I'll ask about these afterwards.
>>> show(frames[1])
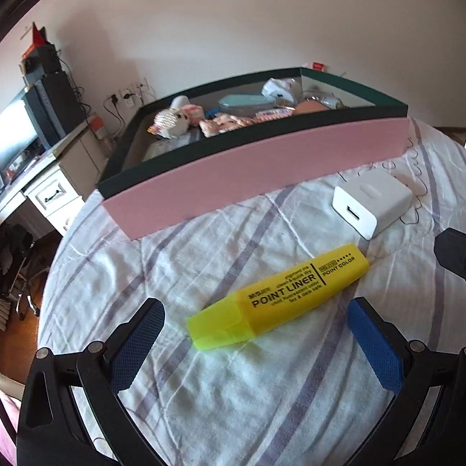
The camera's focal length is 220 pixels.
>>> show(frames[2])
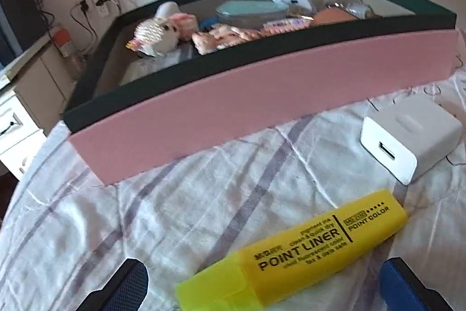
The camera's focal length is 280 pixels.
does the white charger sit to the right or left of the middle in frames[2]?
right
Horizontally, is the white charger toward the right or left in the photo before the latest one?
right
